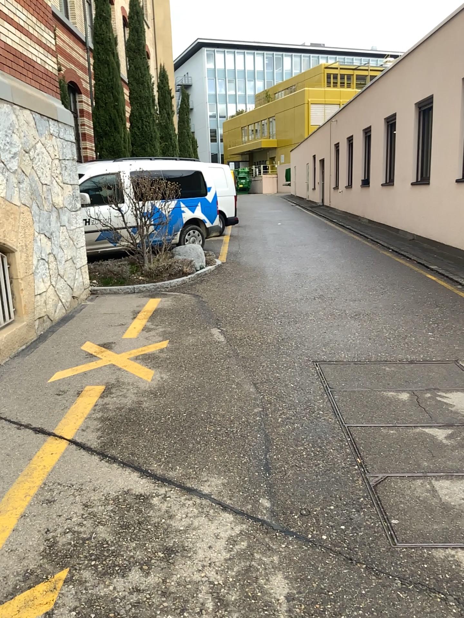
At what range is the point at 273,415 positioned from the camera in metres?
3.40

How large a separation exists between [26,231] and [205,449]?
2987 mm

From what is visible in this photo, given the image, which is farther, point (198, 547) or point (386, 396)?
point (386, 396)

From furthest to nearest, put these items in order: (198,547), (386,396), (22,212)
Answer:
(22,212), (386,396), (198,547)

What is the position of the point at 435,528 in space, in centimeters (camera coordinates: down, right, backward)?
(100, 90, -228)

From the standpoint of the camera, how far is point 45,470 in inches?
108

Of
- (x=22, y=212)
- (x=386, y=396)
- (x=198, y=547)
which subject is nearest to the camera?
(x=198, y=547)

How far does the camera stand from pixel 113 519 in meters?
2.35

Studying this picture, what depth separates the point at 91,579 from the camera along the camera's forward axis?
2.00 metres

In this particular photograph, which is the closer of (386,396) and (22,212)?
(386,396)

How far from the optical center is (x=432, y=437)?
3.09m

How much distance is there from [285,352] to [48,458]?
2.30 metres

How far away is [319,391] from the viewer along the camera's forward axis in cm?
379

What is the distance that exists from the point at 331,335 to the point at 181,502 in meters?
2.87

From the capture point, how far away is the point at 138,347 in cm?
472

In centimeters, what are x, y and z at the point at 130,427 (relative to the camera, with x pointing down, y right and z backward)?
(79, -63, -323)

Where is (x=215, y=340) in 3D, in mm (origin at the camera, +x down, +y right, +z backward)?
(367, -152, -4938)

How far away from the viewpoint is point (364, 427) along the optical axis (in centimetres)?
321

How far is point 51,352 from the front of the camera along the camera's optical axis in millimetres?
4645

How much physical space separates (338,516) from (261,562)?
18.6 inches

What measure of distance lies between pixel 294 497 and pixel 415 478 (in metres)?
0.66

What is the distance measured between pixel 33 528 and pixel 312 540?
122cm
